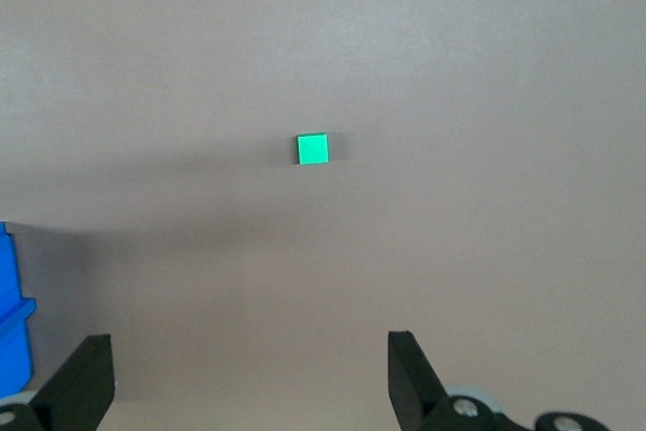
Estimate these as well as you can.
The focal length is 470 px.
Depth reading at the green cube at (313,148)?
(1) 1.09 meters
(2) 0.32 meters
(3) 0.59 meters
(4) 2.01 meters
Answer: 3
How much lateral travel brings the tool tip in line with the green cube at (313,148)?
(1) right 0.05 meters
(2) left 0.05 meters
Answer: 1
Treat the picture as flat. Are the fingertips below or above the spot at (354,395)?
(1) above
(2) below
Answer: 1
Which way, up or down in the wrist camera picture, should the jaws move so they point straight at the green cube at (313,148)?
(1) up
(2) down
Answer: 1
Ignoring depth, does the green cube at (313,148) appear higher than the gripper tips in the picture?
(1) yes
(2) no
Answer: 1
